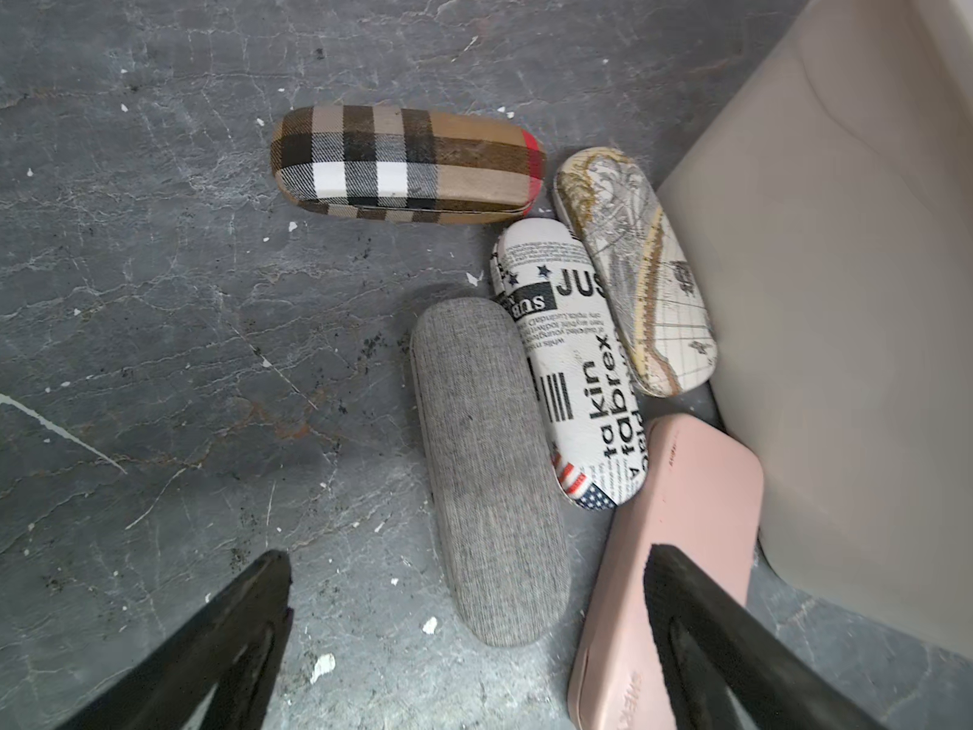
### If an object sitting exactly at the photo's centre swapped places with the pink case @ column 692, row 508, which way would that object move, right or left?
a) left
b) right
b)

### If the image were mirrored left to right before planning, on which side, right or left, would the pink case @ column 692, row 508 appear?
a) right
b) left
b)

